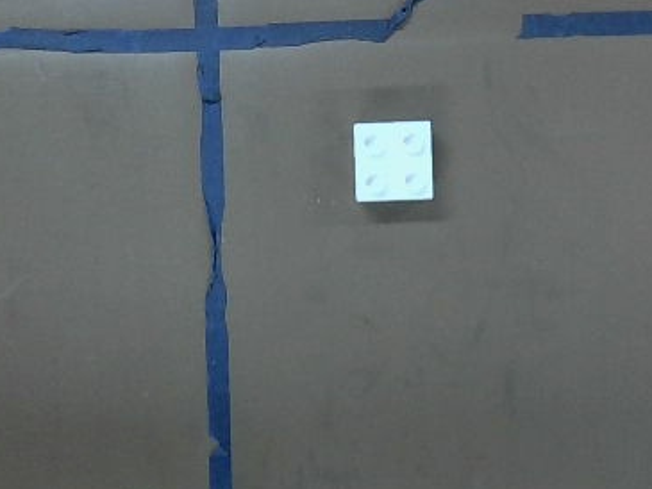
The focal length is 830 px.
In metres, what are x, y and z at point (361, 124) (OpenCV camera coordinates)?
(0.015, -0.049, 0.336)

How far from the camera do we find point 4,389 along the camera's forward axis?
14.93 inches

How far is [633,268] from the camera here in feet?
1.153

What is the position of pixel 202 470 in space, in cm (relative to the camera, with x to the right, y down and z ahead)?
(-5.5, 10.0, 37.5)

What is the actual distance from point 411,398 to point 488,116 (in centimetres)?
12.8

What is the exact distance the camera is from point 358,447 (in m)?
0.368

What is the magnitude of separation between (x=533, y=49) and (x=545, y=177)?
0.182ft

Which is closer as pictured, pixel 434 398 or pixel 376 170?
pixel 376 170

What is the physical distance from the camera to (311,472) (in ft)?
1.216

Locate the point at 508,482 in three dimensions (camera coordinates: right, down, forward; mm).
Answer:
(80, 104, 364)

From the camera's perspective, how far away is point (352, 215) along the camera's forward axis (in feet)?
1.180

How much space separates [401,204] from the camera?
357mm

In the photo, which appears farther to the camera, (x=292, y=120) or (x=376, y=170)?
(x=292, y=120)

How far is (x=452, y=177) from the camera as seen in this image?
355mm

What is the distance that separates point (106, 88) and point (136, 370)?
125 millimetres

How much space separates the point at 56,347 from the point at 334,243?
0.436 feet

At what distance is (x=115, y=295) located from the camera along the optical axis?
1.219 ft

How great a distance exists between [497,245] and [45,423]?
0.710 feet

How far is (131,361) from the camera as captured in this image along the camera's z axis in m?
0.373

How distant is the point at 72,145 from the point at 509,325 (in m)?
0.208
